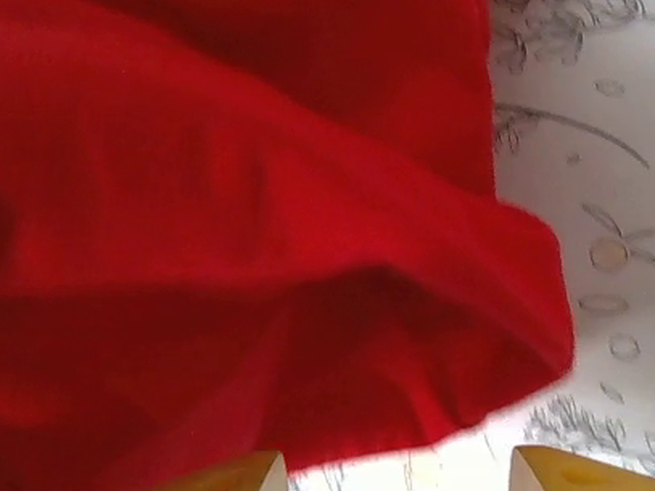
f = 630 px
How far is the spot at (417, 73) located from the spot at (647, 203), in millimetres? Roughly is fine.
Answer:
66
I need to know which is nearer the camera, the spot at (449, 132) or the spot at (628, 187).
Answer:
spot at (449, 132)
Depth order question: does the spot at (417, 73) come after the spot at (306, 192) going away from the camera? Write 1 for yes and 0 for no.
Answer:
1
